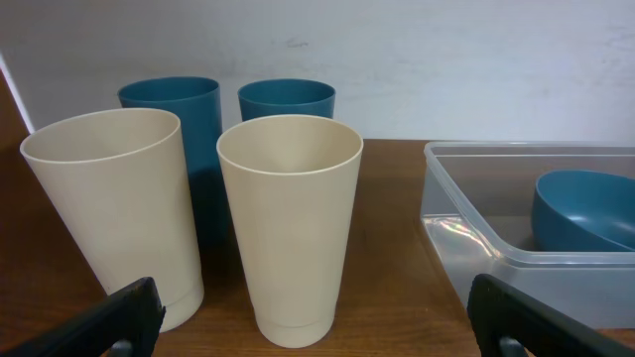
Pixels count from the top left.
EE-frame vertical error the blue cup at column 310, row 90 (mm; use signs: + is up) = +8
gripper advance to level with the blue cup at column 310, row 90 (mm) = 265
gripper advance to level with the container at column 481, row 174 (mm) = 279
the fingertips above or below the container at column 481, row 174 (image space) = below
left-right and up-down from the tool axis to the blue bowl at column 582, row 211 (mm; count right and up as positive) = (+321, -133)
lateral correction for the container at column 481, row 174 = right
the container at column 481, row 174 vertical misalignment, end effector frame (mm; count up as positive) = -92
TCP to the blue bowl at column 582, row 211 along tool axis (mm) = 260
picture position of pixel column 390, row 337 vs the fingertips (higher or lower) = lower
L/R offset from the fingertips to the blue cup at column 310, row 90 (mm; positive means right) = -9
